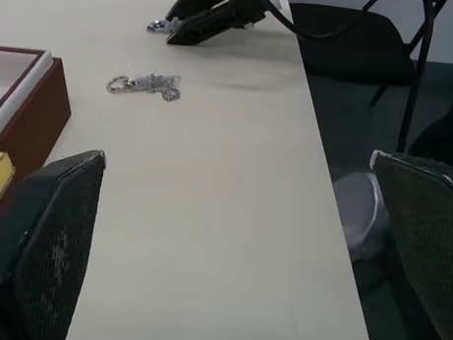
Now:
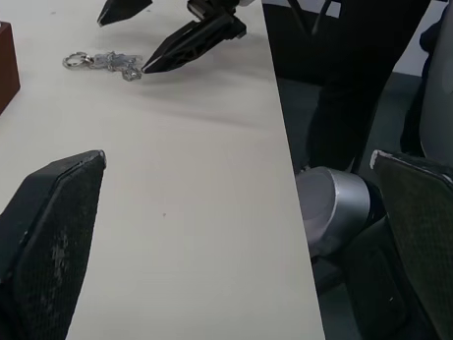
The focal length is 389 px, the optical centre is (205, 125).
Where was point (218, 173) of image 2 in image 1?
[258, 186]
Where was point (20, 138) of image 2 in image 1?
hidden
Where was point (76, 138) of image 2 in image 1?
[125, 159]
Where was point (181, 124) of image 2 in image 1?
[220, 140]
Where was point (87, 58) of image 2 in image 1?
[129, 82]
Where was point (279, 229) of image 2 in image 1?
[318, 238]
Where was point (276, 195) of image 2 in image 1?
[314, 204]
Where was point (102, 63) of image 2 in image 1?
[143, 85]
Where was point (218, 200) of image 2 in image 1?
[259, 213]
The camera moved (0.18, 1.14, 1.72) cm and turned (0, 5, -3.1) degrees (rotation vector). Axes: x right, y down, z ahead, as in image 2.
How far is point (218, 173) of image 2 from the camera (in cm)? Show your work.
In image 1: (258, 186)
Lens distortion: small
With the camera's turn undone = (258, 186) rotated by (0, -5, 3.1) degrees = (220, 187)
Shift in y = 187 - 173 = 14 px
Pixels from centre = 187 - 125 = 62 px
Depth = (focal length · move down - pixels from centre · move ahead) / shift = (389 · 1.14 - 62 · 1.72) / 14 = (443.46 - 106.64) / 14 = 336.82 / 14 = 24.1 cm
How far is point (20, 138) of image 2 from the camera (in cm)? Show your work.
In image 1: hidden, so can't triangulate
Depth ≈ 23.4 cm
